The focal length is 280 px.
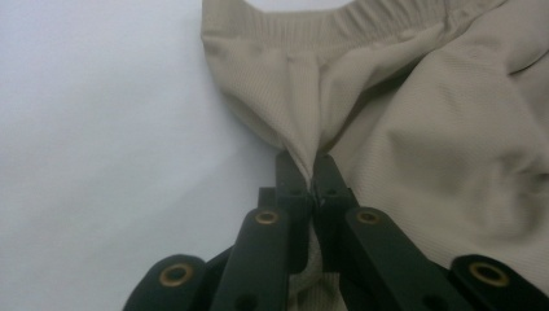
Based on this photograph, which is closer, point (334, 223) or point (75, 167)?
point (334, 223)

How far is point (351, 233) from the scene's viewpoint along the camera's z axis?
68 millimetres

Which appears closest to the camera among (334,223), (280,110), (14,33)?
(334,223)

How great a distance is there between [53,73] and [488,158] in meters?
0.20

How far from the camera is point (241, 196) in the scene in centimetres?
11.3

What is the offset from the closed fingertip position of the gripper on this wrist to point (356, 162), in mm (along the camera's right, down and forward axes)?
(23, -4, 0)

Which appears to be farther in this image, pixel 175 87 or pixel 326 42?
pixel 326 42

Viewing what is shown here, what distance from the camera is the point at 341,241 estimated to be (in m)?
0.08

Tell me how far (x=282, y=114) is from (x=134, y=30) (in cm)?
9.4

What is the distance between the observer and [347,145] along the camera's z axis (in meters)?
0.13

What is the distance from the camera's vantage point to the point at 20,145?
0.10m

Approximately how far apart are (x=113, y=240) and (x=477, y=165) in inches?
5.97

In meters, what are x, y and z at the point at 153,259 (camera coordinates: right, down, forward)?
(-0.041, 0.036, 0.097)

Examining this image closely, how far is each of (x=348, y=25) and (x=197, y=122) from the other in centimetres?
10.9

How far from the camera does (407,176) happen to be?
115 mm

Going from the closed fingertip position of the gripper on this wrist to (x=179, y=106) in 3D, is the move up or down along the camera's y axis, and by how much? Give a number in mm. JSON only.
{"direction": "up", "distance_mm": 28}

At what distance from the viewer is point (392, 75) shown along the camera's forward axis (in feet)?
0.52

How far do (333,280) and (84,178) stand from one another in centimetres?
9.6

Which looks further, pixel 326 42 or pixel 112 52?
pixel 326 42

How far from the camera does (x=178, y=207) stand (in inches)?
4.16

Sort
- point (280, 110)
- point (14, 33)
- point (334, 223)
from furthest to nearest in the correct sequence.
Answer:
point (14, 33), point (280, 110), point (334, 223)

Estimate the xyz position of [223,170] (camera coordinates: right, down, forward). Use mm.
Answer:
(-21, 6, 116)

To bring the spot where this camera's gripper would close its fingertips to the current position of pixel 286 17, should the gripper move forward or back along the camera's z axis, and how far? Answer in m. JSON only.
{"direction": "forward", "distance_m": 0.044}

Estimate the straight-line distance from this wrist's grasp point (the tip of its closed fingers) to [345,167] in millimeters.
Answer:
23

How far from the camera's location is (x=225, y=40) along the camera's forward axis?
13.0cm

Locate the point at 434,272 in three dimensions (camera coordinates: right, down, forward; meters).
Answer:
(0.031, 0.023, 0.054)

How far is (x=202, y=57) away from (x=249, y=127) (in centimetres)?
4.4
